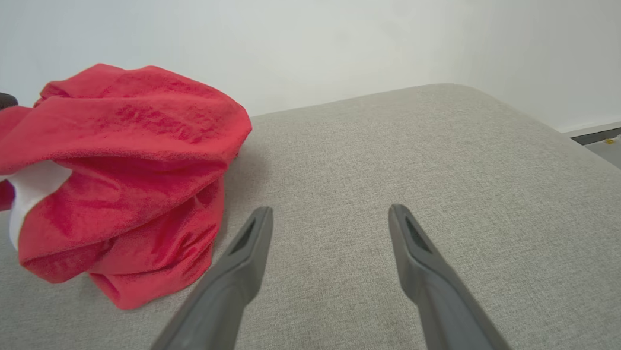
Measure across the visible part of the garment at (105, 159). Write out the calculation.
Real size ≈ 15.7 cm
Edges: (59, 283), (139, 68)
Apparent size = √((139 − 59)² + (283 − 68)²) = 229 px
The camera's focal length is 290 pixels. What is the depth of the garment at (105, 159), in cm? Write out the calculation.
Distance = focal length × real size / apparent size = 290 × 15.7 / 229 = 19.9 cm
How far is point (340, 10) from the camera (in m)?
0.572
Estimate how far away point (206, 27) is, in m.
0.546
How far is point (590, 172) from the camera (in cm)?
27.0
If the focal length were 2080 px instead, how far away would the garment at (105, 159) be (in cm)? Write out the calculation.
Distance = focal length × real size / apparent size = 2080 × 15.7 / 229 = 142.6 cm
